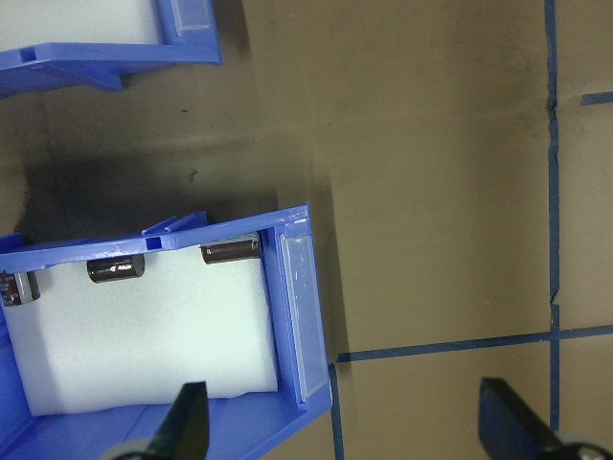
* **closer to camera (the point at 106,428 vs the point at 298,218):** point at 298,218
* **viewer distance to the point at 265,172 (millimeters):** 436
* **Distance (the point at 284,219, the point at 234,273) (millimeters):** 98
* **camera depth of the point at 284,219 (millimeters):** 351
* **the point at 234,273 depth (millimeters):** 418
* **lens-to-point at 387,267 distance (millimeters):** 453
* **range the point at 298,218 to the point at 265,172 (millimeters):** 99
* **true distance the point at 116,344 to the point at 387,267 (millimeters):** 278
